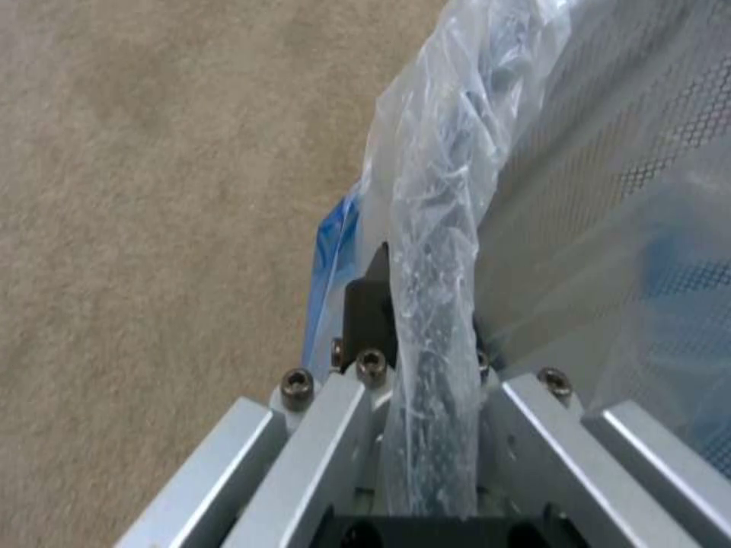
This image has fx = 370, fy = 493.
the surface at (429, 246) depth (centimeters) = 10
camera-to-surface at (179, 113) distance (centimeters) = 39
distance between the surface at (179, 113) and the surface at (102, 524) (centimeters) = 29
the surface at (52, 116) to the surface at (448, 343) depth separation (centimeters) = 27
